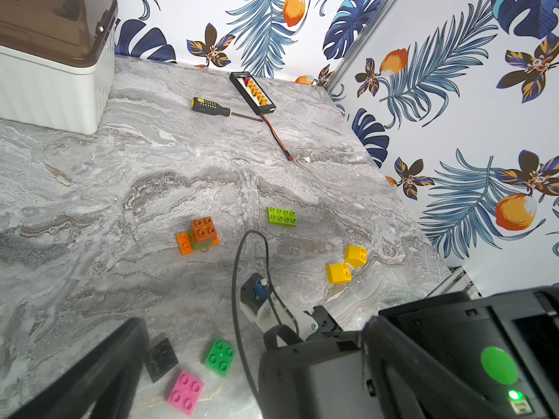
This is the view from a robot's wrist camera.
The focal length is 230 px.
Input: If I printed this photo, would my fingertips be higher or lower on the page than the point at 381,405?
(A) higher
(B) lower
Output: A
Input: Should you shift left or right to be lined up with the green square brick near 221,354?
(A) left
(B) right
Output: A
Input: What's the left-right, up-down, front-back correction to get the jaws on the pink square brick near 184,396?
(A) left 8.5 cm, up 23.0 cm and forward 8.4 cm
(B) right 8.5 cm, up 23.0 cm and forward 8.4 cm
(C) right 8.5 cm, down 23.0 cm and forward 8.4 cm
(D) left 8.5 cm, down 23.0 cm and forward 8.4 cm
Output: D
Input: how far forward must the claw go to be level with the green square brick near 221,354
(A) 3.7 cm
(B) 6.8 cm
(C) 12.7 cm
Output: C
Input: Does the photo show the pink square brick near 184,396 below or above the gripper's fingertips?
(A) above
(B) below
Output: B
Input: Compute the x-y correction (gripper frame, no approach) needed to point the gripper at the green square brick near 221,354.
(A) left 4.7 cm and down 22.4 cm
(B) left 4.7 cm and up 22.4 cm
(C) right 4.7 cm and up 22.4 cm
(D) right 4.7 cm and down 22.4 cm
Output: A
